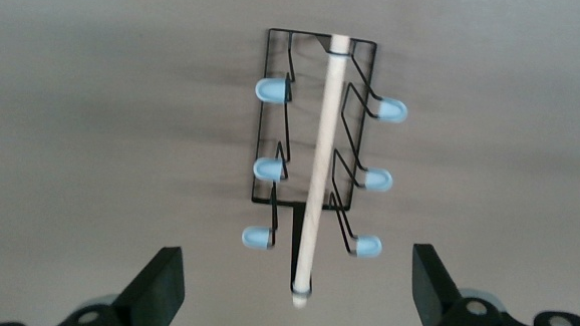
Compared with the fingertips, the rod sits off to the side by 0.022 metres to the right.
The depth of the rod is 0.301 metres.
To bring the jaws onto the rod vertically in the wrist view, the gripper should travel 0.098 metres up.
